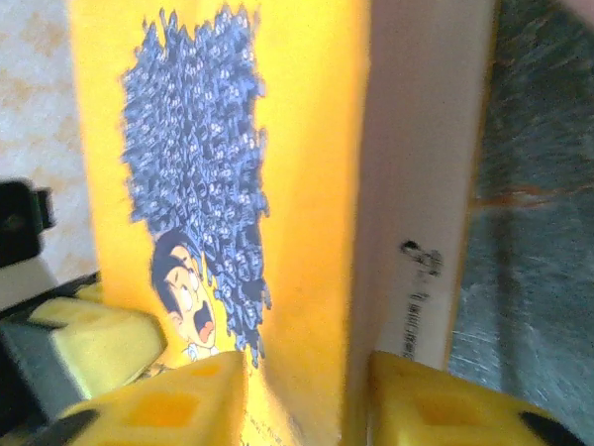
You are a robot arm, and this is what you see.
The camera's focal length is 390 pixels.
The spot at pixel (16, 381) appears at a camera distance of 17.5 centimetres.
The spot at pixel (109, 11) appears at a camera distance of 12.5 centimetres.
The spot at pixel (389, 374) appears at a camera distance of 7.8 centimetres.
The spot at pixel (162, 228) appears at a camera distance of 13.5 centimetres.
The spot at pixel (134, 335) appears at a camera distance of 15.4 centimetres.
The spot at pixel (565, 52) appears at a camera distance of 7.4 centimetres.
